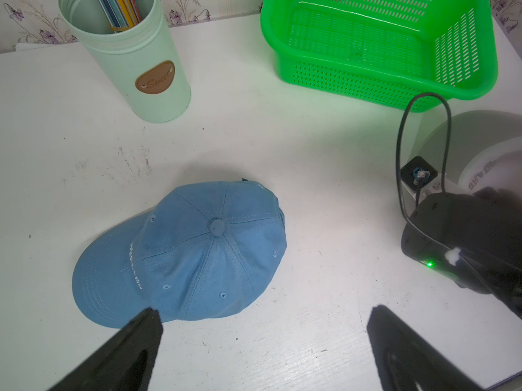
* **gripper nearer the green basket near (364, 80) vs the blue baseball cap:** the blue baseball cap
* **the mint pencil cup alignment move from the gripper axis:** left by 157mm; up by 95mm
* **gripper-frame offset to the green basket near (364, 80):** right by 161mm; up by 79mm; forward by 336mm
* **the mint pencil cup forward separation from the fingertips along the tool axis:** 248mm
